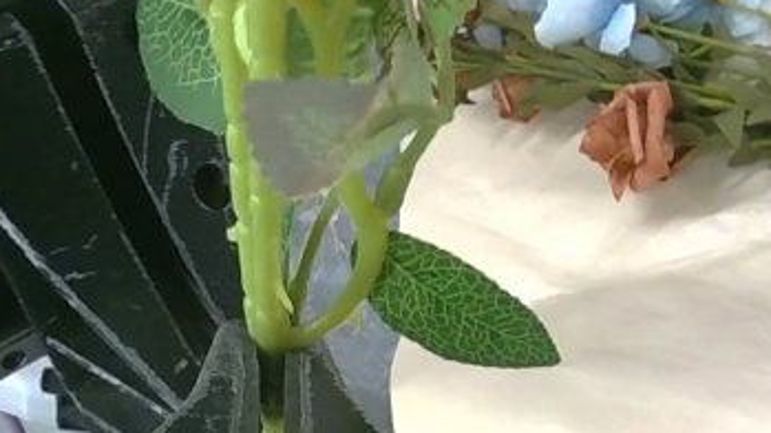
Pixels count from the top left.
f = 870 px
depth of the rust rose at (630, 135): 403 millimeters.
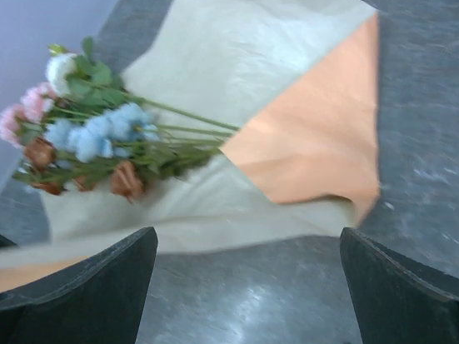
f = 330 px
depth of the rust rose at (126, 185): 431 millimeters.
